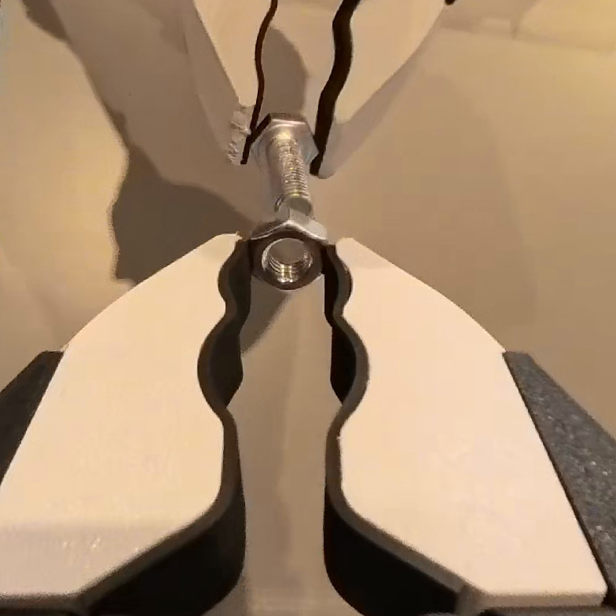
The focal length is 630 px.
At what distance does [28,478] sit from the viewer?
0.075 metres

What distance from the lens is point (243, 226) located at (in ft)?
1.092

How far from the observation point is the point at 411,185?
362 millimetres

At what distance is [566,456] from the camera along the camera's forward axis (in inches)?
3.14

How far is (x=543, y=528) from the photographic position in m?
0.071

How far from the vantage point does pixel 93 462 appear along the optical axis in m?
0.077
